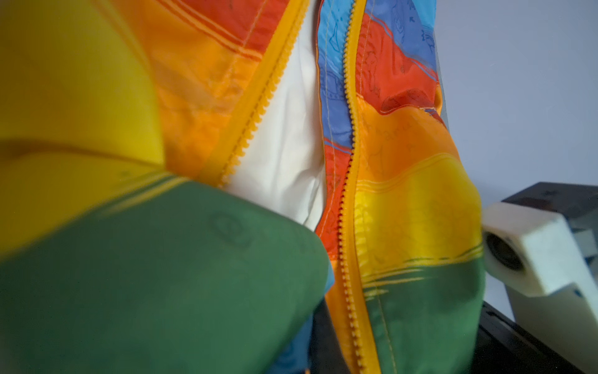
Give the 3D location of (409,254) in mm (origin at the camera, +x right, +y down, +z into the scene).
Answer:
(54, 33, 106)

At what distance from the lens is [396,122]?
13.8 centimetres

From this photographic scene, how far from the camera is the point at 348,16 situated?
134 mm

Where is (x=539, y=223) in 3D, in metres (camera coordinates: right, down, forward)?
(0.088, 0.013, 0.077)

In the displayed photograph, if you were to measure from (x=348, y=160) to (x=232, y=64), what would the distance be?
7.2 cm

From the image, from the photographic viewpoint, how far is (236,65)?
0.245ft

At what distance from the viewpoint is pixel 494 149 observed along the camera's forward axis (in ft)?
1.336

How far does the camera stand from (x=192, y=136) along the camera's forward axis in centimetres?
6.9

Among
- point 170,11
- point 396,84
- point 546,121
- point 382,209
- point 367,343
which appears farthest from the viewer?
point 546,121

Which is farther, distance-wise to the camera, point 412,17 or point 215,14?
point 412,17

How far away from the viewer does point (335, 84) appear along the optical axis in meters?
0.123

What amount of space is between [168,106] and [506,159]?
1.786 ft

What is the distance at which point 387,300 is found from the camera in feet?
0.330

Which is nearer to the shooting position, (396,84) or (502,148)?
(396,84)

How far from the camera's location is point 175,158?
0.066 m

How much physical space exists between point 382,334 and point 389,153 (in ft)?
0.299

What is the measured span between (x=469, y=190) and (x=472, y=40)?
48.2 cm

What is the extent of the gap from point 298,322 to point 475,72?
550mm

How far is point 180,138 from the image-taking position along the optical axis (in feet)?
0.219

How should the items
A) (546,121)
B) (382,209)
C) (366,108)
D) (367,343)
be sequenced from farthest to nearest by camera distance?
1. (546,121)
2. (366,108)
3. (382,209)
4. (367,343)

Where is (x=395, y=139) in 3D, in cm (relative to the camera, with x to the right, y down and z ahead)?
(5.9, -2.7, 13.3)

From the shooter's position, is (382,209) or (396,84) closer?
(382,209)

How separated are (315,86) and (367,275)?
0.097 metres
